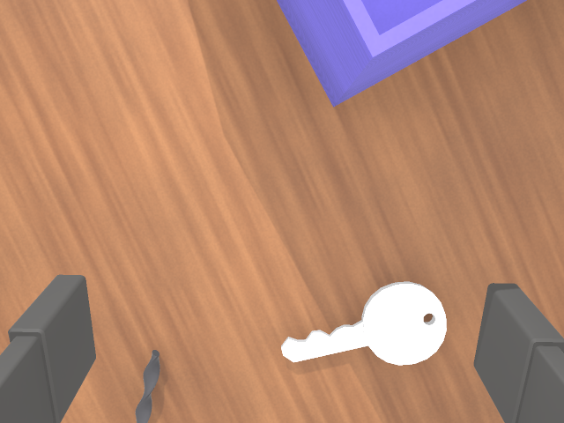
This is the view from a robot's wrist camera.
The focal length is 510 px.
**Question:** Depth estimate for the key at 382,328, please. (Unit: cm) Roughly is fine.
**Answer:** 17 centimetres.

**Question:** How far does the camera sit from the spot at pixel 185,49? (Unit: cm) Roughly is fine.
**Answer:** 17 centimetres.

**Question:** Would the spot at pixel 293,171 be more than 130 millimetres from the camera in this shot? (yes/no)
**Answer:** Yes.

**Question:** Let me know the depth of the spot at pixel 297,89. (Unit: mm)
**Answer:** 167 millimetres.

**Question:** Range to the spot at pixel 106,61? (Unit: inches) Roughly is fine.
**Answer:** 7 inches.

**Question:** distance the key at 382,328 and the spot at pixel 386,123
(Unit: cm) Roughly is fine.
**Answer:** 7 centimetres.

